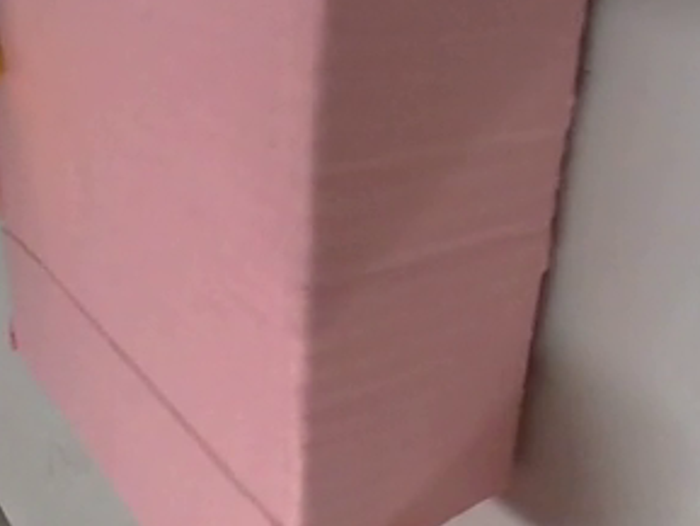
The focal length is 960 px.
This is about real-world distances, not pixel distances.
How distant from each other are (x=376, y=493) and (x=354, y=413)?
0.051 ft

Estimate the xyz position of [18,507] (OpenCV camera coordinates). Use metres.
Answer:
(-0.203, 0.150, 0.570)

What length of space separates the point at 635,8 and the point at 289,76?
45 mm

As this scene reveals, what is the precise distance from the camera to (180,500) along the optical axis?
16.3cm

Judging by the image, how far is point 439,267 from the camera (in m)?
0.122

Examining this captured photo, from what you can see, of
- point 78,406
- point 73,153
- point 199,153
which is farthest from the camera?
point 78,406

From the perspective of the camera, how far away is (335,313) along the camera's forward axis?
4.46 inches

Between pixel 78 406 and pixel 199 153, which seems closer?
pixel 199 153

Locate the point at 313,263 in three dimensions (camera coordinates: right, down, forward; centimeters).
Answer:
(-0.4, 0.0, 10.9)

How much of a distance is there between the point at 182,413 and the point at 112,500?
9.67 inches

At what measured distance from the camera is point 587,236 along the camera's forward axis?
13.1 centimetres

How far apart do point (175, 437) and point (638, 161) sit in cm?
8.5

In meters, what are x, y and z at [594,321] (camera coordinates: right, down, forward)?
(0.034, 0.008, 0.133)

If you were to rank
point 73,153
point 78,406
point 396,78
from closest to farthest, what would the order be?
point 396,78, point 73,153, point 78,406

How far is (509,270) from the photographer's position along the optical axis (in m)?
0.130

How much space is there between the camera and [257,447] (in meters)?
0.128

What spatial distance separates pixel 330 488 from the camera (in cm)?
12.3

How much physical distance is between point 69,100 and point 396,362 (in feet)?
0.273

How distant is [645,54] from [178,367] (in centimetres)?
8.1

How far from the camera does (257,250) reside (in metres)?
0.117

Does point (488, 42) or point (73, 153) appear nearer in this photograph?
point (488, 42)

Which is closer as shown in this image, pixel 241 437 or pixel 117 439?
pixel 241 437

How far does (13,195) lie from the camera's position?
21.8 cm
